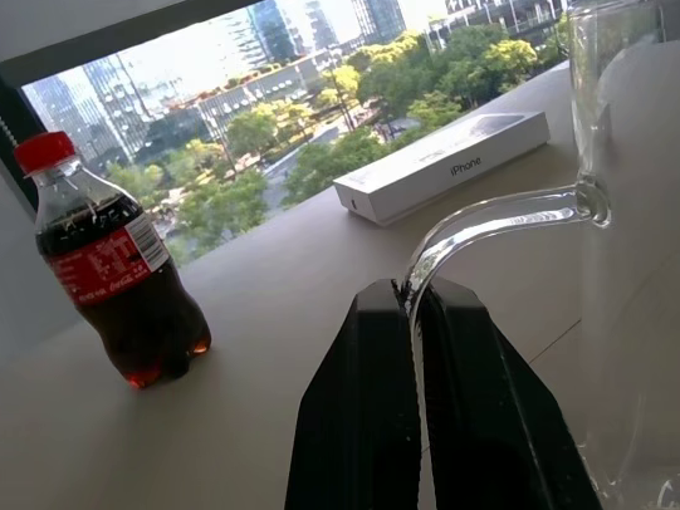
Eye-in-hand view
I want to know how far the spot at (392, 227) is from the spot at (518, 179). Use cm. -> Around 10.5 cm, point to point.
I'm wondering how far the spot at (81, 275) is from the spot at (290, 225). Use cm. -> About 24.7 cm.
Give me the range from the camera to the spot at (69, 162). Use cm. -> I'd estimate 28.0 cm.
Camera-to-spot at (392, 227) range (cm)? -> The spot at (392, 227) sits about 38.8 cm away.
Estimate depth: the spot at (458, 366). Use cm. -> About 6.8 cm.
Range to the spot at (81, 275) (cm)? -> It's roughly 27.2 cm from the lens.
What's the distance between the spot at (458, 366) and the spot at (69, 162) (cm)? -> Estimated: 27.7 cm.
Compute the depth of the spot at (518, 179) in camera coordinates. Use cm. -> 38.4 cm or so.
